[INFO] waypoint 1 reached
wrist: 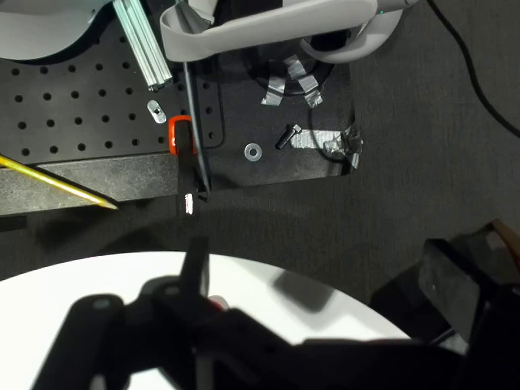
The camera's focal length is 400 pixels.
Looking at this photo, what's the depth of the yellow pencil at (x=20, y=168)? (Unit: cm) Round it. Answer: About 42 cm.
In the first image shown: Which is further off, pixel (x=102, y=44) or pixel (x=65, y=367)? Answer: Pixel (x=102, y=44).
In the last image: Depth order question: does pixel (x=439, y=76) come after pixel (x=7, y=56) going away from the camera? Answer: Yes.
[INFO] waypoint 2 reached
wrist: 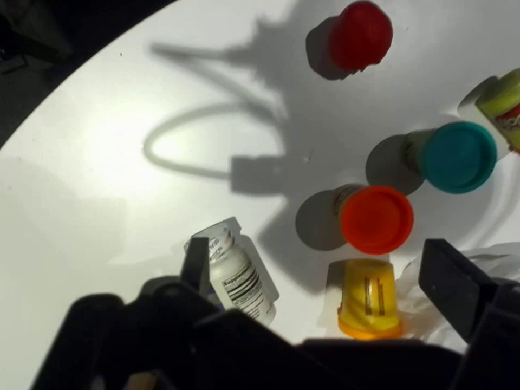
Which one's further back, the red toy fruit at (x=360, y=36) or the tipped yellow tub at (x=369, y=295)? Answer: The tipped yellow tub.
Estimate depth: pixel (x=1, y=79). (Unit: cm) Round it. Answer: About 99 cm.
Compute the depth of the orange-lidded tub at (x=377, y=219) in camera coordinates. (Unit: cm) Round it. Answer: About 29 cm.
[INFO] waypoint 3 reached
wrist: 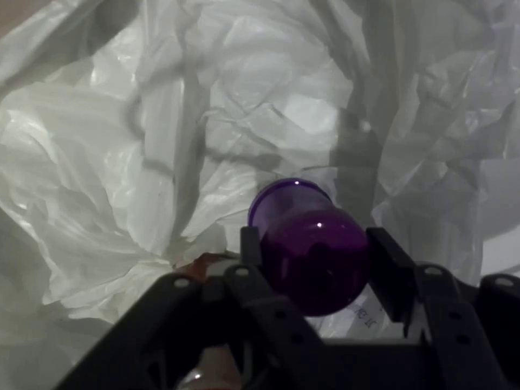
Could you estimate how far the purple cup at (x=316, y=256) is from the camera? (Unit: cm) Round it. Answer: About 15 cm.
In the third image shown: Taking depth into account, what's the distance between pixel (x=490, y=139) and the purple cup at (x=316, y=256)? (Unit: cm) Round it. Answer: About 8 cm.
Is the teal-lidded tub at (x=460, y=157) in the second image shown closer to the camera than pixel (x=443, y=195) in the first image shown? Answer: Yes.
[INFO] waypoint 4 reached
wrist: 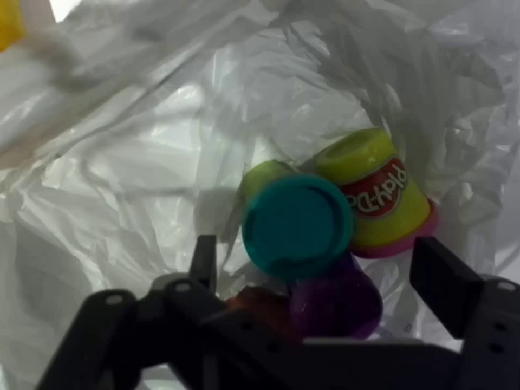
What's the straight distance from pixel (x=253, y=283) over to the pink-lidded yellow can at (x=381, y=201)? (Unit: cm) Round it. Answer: About 9 cm.
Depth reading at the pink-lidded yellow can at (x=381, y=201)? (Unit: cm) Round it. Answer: About 20 cm.
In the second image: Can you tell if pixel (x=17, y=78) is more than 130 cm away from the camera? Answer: No.
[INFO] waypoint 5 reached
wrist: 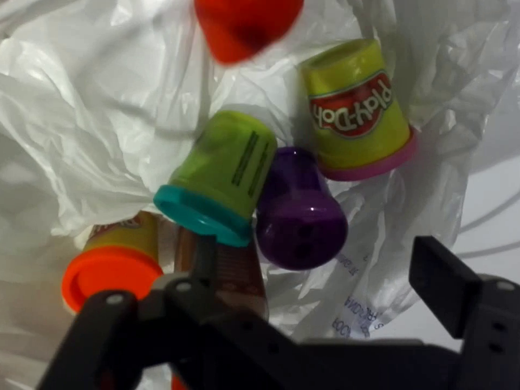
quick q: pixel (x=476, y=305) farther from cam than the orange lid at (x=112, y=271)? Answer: No.
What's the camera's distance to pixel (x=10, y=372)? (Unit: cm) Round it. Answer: About 18 cm.
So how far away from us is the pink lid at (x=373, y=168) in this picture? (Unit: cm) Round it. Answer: About 19 cm.
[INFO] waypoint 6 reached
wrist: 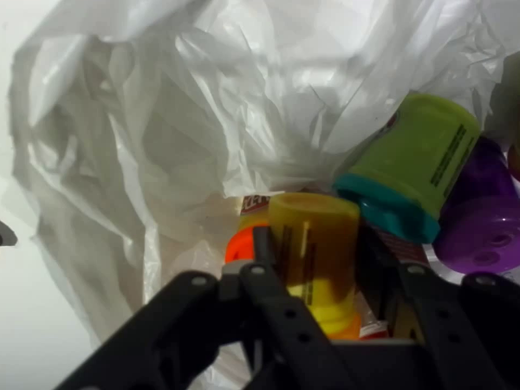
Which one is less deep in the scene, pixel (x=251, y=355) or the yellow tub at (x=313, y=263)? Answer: Pixel (x=251, y=355).
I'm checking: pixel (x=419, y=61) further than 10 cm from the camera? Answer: Yes.
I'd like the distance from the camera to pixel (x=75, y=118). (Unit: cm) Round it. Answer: About 13 cm.
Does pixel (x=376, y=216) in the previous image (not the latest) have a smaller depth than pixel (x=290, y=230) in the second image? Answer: Yes.
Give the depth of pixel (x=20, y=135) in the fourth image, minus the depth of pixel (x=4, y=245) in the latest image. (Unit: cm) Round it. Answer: -18 cm.
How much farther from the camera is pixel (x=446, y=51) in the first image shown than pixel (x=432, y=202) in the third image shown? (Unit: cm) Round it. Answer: 115 cm.
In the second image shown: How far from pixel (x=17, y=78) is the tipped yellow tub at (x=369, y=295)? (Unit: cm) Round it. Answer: About 105 cm.
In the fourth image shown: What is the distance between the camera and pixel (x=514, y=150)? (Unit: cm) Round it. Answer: About 19 cm.
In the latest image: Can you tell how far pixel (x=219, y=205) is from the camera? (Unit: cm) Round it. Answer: About 23 cm.
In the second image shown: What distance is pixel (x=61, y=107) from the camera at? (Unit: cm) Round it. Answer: About 30 cm.
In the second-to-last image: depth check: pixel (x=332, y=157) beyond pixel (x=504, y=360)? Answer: Yes.
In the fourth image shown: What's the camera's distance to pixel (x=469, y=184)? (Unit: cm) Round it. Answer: About 20 cm.
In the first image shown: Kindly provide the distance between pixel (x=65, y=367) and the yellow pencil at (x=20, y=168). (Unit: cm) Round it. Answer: About 41 cm.
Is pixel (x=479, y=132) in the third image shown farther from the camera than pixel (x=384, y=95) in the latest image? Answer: No.
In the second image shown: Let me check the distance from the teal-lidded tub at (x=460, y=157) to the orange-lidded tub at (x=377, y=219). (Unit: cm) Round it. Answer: About 7 cm.
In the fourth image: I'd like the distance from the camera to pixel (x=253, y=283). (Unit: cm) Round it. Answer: About 24 cm.
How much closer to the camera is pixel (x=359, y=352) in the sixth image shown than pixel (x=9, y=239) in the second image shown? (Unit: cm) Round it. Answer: 22 cm.
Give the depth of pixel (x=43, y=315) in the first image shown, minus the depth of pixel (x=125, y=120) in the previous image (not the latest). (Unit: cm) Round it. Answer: 23 cm.
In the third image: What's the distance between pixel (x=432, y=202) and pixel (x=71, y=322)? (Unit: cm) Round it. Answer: About 20 cm.
